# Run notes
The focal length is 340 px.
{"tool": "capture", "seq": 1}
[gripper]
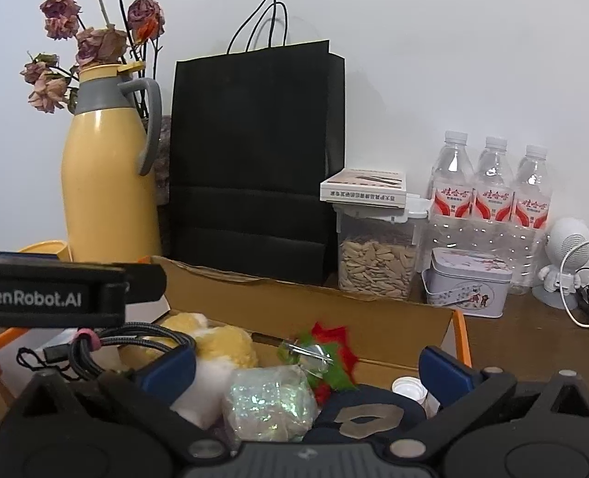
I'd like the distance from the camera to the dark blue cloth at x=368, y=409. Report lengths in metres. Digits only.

0.189

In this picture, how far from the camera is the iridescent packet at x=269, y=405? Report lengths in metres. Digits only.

0.180

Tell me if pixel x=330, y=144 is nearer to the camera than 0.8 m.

yes

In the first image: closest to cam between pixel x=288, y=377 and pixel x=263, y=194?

pixel x=288, y=377

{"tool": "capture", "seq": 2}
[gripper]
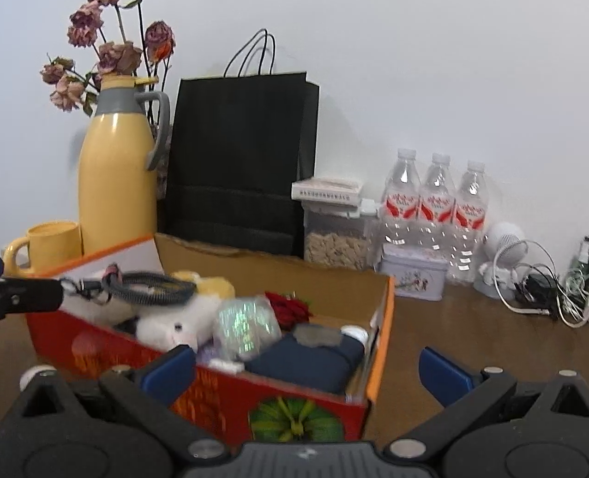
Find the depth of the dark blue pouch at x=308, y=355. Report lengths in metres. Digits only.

0.255

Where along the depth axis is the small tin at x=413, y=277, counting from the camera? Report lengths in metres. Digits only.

0.494

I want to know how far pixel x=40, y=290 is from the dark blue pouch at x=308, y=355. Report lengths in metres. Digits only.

0.195

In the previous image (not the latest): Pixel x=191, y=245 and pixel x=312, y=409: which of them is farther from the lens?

pixel x=191, y=245

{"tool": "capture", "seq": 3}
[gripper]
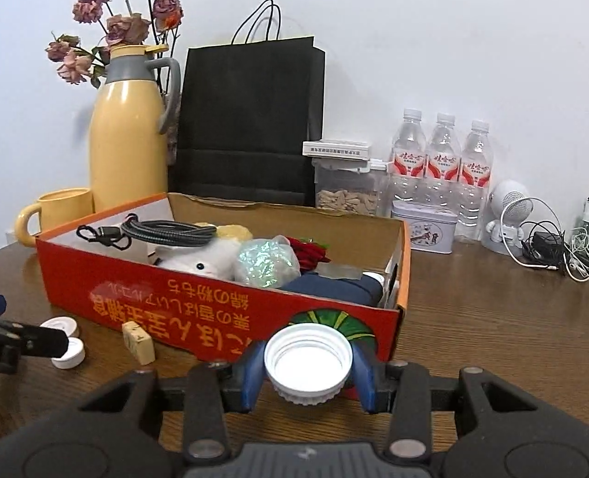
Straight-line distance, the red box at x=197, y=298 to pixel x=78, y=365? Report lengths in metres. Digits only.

0.114

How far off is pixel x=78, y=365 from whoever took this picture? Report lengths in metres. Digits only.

0.207

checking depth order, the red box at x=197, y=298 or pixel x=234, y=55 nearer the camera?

red box at x=197, y=298

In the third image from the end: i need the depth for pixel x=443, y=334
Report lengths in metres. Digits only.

0.268

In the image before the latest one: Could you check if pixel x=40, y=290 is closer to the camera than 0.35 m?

yes

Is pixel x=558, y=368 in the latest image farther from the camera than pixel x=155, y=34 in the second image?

no

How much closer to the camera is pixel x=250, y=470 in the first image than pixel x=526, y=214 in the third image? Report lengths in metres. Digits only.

0.466

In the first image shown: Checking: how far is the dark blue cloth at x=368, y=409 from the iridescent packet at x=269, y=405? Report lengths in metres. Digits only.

0.062

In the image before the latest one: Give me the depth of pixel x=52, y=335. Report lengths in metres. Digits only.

0.242

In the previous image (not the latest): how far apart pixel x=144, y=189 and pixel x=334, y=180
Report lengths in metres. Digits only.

0.327

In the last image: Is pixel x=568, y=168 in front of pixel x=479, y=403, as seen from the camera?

no

